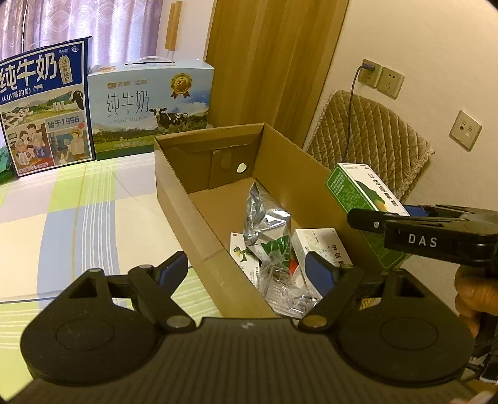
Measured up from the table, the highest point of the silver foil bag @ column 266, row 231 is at 8cm.
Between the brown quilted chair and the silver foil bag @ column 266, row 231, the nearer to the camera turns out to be the silver foil bag.
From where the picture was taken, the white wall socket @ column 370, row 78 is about 64cm away.
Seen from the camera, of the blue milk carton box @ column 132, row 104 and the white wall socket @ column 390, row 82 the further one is the white wall socket.
